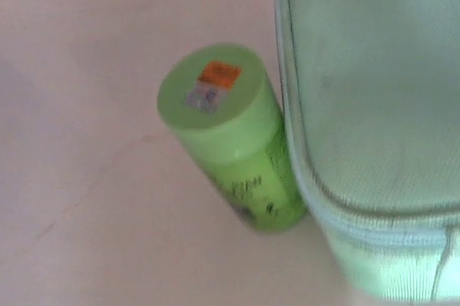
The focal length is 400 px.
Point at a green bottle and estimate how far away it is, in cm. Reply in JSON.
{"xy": [232, 146], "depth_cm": 17.0}
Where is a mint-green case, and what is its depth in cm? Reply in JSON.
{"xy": [449, 105], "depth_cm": 15.5}
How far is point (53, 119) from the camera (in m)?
0.353
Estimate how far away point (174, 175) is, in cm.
29.0
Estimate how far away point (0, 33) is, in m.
0.444
